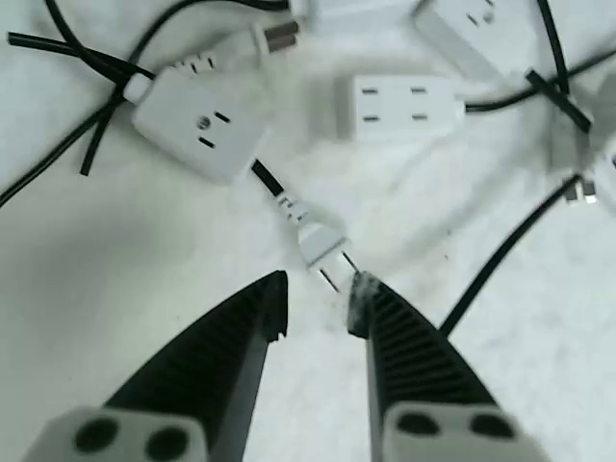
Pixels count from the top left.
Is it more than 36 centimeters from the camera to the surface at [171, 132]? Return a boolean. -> False
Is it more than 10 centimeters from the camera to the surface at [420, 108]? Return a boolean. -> True
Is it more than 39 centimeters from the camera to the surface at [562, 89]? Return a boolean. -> False
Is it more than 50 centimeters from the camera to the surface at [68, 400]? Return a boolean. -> False
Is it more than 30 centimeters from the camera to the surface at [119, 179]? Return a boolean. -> False
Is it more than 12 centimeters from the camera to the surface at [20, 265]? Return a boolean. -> True
